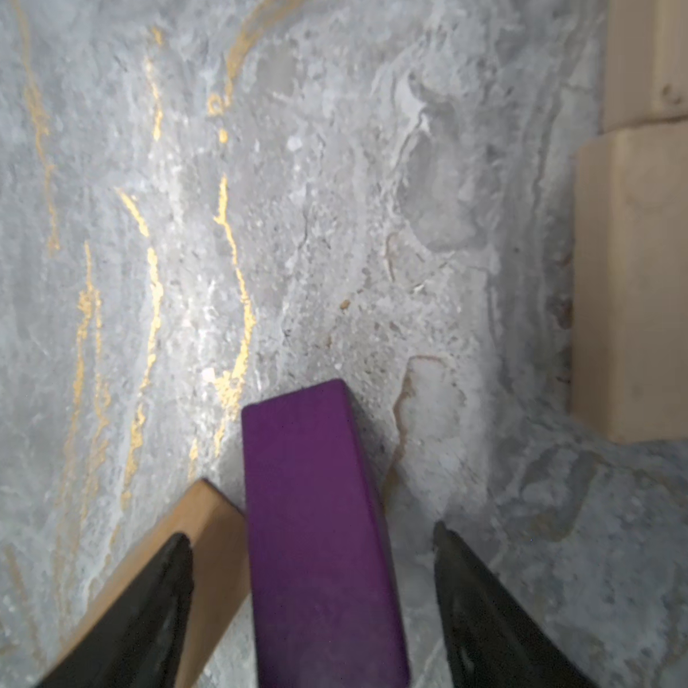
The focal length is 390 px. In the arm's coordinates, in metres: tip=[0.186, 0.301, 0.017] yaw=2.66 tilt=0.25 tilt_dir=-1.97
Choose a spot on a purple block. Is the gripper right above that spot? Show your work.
Purple block: at (329, 634)
Going straight down, the gripper lands at: (317, 555)
Error right in the picture ≈ 0.003 m
Error up in the picture ≈ 0.007 m, ignoring height (the point only appears below the landing spot because of the viewpoint)
Picture right, in the arm's axes = (cos(yaw), sin(yaw)) = (cos(2.66), sin(2.66)) = (-0.886, 0.463)
Picture up, in the arm's axes = (-sin(yaw), cos(yaw)) = (-0.463, -0.886)
Move = error right * picture right + error up * picture up = 0.003 * (-0.886, 0.463) + 0.007 * (-0.463, -0.886) = (-0.006, -0.005) m
New position = tip + move = (0.186, 0.301) + (-0.006, -0.005) = (0.180, 0.296) m
Distance to move = sqrt((-0.006)^2 + (-0.005)^2) = 0.008 m
Lined up (within 0.02 m)? 0.008 < 0.02, so yes
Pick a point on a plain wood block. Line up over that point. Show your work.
Plain wood block: at (677, 187)
Going straight down, the gripper lands at: (317, 555)
Error right in the picture ≈ 0.070 m
Error up in the picture ≈ 0.080 m
Picture right, in the arm's axes = (cos(yaw), sin(yaw)) = (cos(2.66), sin(2.66)) = (-0.886, 0.463)
Picture up, in the arm's axes = (-sin(yaw), cos(yaw)) = (-0.463, -0.886)
Move = error right * picture right + error up * picture up = 0.070 * (-0.886, 0.463) + 0.080 * (-0.463, -0.886) = (-0.099, -0.038) m
New position = tip + move = (0.186, 0.301) + (-0.099, -0.038) = (0.087, 0.263) m
Distance to move = sqrt((-0.099)^2 + (-0.038)^2) = 0.106 m
Lined up already (within 0.02 m)? 0.106 >= 0.02, so no
